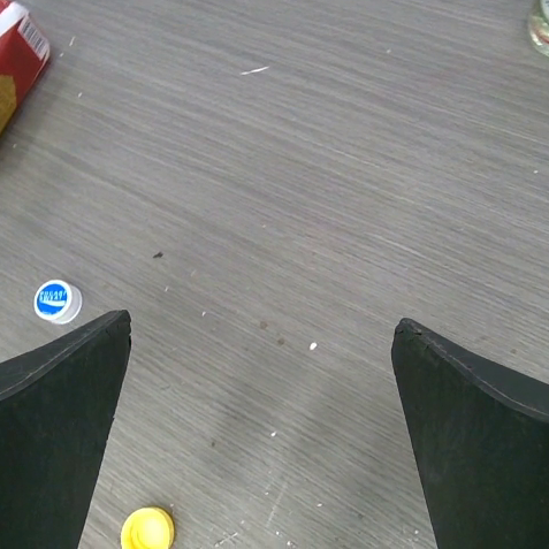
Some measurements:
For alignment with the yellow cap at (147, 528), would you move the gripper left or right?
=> Left
